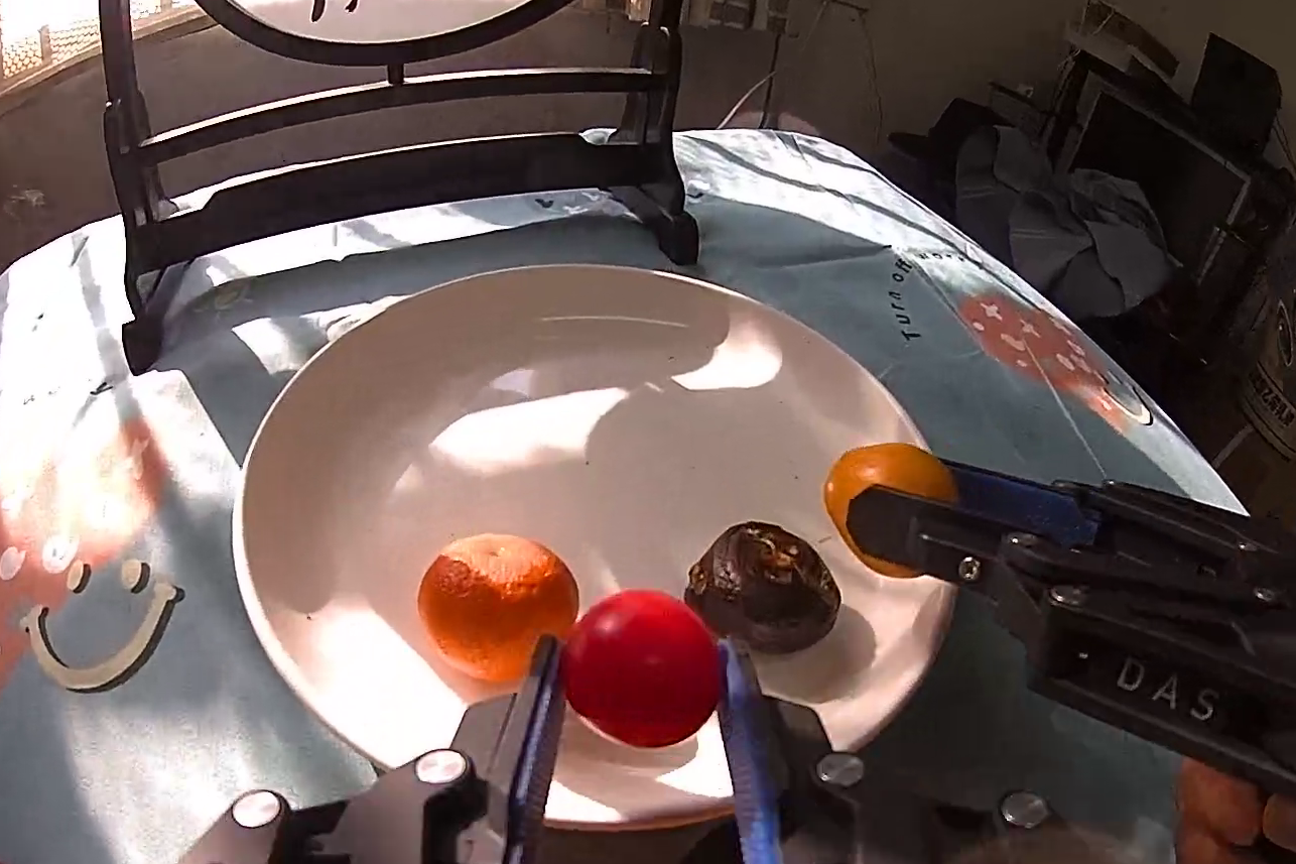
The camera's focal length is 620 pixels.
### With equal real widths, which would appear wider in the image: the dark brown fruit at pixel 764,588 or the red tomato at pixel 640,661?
The red tomato

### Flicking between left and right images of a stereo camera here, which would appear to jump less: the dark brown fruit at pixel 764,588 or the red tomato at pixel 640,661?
The dark brown fruit

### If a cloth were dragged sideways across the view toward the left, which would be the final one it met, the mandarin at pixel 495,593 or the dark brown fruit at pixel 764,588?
The mandarin

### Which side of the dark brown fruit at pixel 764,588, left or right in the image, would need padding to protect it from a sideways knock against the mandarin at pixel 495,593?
Left

